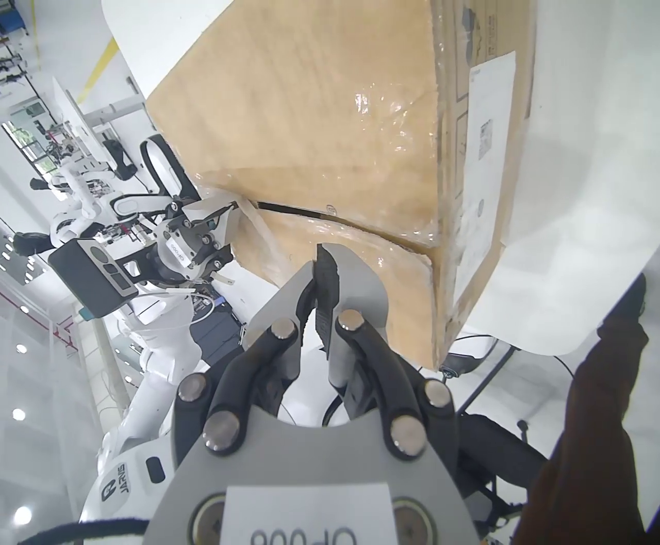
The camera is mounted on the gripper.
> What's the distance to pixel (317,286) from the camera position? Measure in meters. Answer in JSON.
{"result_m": 0.115}
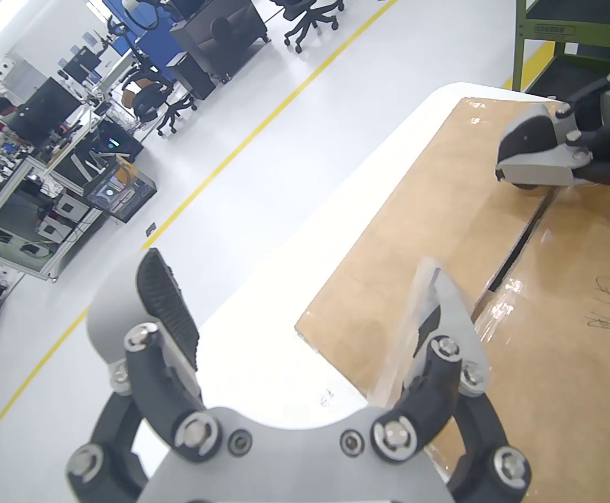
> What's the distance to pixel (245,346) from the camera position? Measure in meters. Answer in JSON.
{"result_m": 0.469}
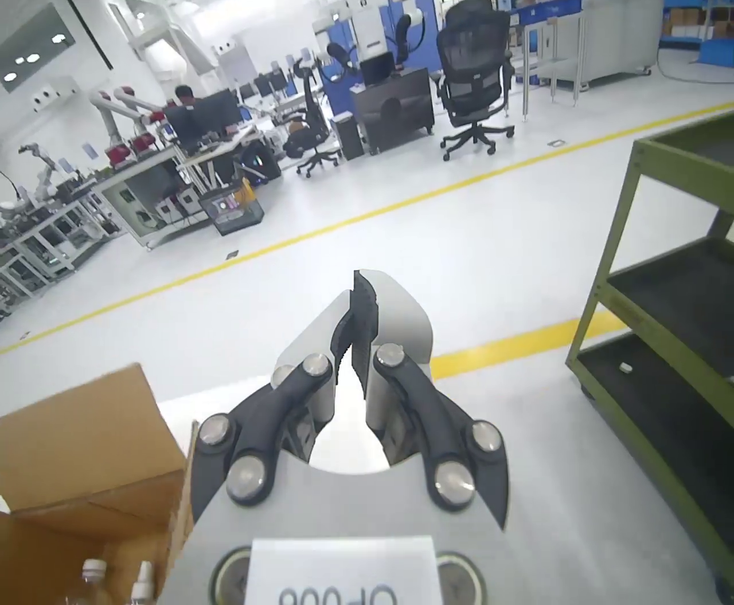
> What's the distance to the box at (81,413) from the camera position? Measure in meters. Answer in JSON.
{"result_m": 0.264}
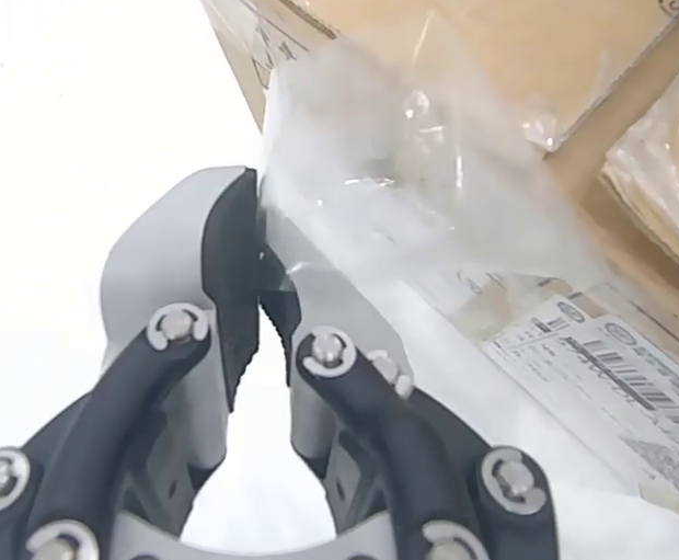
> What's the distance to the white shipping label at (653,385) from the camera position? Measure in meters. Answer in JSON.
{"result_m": 0.139}
